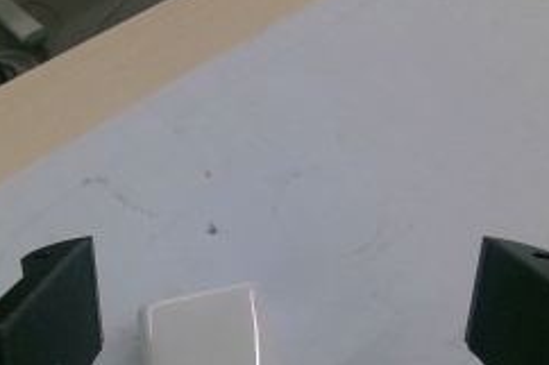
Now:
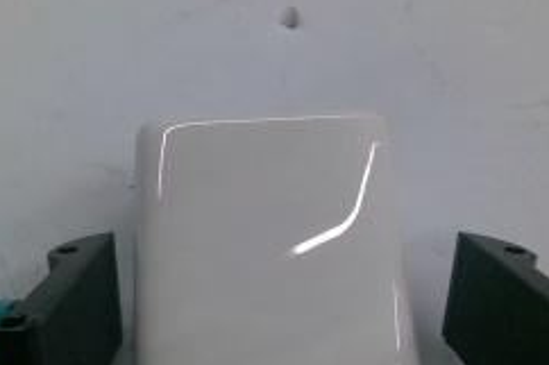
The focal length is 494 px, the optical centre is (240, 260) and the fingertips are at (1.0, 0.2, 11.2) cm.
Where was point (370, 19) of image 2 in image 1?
[255, 221]
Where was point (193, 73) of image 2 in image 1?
[162, 269]
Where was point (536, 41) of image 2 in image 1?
[347, 218]
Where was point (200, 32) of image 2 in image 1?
[162, 245]
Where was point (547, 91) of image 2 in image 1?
[357, 244]
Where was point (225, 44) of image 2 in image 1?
[177, 249]
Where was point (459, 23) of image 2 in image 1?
[304, 215]
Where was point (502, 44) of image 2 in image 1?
[329, 222]
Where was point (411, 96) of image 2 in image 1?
[283, 260]
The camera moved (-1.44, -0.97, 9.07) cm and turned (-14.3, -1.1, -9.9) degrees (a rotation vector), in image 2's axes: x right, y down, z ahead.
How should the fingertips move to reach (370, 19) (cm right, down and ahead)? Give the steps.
In image 1: (255, 221)
Lens distortion: small
Without the rotation = (255, 221) rotated by (14.3, 1.1, 9.9) degrees = (283, 97)
Shift in x = 283 - 370 = -87 px
Pixels from centre = 283 - 240 = 43 px
Depth = (focal length * move right - pixels from centre * move ahead) / shift = (494 * (-1.44) - 43 * 9.07) / (-87) = (-711.36 - 390.01) / (-87) = -1101.37 / (-87) = 12.7 cm
Right of the camera = (x - centre x) * depth / focal length = (370 - 240) * 12.7 / 494 = 3.3 cm
Down from the camera = (y - centre y) * depth / focal length = (19 - 260) * 12.7 / 494 = -6.2 cm
From the fingertips = (right, down, depth) - fingertips = (3.3, -6.2, 12.7) - (1.0, 0.2, 11.2) = (2.3, -6.4, 1.5) cm
Is that point where the fingertips would close? no
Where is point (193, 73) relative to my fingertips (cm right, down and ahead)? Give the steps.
In image 1: (162, 269)
Lens distortion: small
Without the rotation = (162, 269) rotated by (14.3, 1.1, 9.9) degrees = (180, 131)
Shift in y = 131 - 73 = 58 px
Pixels from centre = 131 - 260 = -129 px
Depth = (focal length * move down - pixels from centre * move ahead) / shift = (494 * (-0.97) - (-129) * 9.07) / 58 = (-479.18 - (-1170.03)) / 58 = 690.85 / 58 = 11.9 cm
Right of the camera = (x - centre x) * depth / focal length = (193 - 240) * 11.9 / 494 = -1.1 cm
Down from the camera = (y - centre y) * depth / focal length = (73 - 260) * 11.9 / 494 = -4.5 cm
From the fingertips = (right, down, depth) - fingertips = (-1.1, -4.5, 11.9) - (1.0, 0.2, 11.2) = (-2.1, -4.7, 0.7) cm
Is that point where the fingertips would close? no
